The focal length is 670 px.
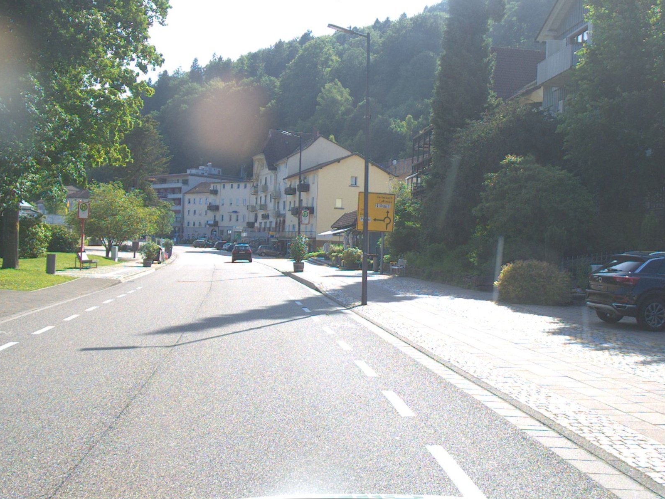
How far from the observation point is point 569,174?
23952 mm

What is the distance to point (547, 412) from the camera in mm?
6311

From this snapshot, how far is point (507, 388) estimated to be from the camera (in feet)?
24.4

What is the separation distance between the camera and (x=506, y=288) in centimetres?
1924

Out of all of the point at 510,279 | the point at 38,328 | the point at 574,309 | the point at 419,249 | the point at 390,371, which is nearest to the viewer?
the point at 390,371

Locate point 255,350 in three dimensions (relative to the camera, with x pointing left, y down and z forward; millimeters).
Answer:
(1145, 1432, 9993)

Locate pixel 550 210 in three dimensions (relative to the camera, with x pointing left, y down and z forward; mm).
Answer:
(-7673, -1318, 23581)

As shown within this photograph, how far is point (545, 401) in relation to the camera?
6858mm

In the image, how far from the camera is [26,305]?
1702 cm

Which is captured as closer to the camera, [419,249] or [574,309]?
[574,309]

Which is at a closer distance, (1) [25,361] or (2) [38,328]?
(1) [25,361]

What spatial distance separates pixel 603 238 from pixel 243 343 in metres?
17.6

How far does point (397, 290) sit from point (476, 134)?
29.9 ft

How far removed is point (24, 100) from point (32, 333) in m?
11.4

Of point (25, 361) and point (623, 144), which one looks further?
point (623, 144)

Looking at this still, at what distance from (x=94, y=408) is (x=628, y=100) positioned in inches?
873

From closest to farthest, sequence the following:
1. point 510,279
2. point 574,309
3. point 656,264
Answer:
point 656,264, point 574,309, point 510,279

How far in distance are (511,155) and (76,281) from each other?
1713cm

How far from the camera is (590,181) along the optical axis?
85.8ft

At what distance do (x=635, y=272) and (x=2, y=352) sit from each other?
1185 centimetres

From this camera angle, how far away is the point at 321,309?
54.6ft

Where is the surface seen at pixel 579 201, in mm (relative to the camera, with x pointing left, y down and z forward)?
(-8405, -1561, 22824)

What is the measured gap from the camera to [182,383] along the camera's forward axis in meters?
7.53
